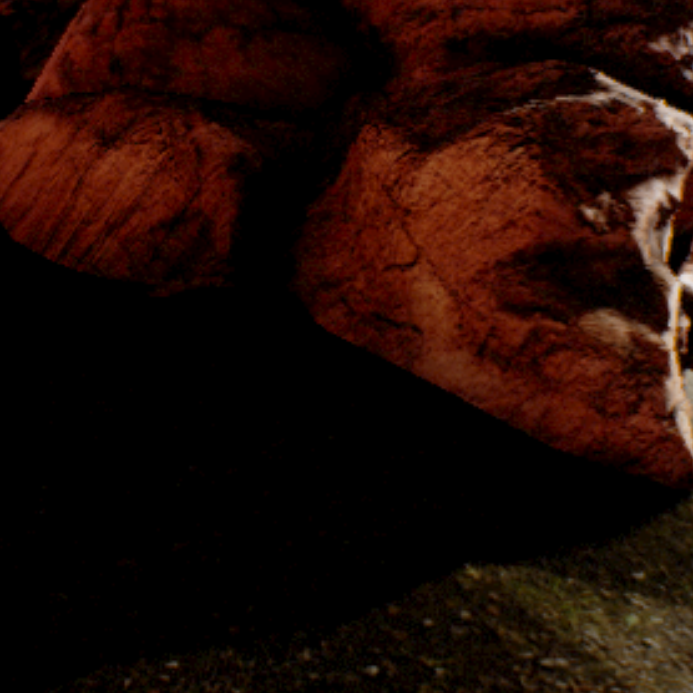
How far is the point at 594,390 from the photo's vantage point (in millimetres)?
6516

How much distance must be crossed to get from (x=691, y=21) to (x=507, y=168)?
443cm

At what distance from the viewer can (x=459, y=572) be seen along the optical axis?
5.36 metres

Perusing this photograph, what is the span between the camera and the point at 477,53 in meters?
9.50

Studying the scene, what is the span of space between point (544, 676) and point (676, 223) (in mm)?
7067

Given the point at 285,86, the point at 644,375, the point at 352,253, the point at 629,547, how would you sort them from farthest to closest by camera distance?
the point at 285,86, the point at 352,253, the point at 644,375, the point at 629,547

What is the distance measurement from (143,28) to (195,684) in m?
9.74

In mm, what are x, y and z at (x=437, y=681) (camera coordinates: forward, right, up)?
(4570, 408, -1585)

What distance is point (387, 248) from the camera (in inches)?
324

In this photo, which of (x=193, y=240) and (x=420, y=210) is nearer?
(x=420, y=210)

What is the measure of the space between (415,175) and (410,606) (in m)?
4.15

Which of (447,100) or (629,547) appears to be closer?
(629,547)

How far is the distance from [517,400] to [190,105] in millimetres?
6167

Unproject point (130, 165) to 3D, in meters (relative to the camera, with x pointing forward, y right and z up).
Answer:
(10.38, -2.94, 2.48)

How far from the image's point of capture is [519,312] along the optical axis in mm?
7023

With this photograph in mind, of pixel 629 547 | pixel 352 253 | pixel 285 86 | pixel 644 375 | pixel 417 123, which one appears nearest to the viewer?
pixel 629 547

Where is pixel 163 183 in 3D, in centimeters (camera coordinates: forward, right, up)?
(1020, -243, 219)

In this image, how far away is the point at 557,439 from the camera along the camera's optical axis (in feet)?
21.9

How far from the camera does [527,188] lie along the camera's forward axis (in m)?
6.98

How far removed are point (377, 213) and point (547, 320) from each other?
2.25 meters

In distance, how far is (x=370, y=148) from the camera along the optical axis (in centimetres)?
835

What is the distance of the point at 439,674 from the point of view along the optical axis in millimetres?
4615
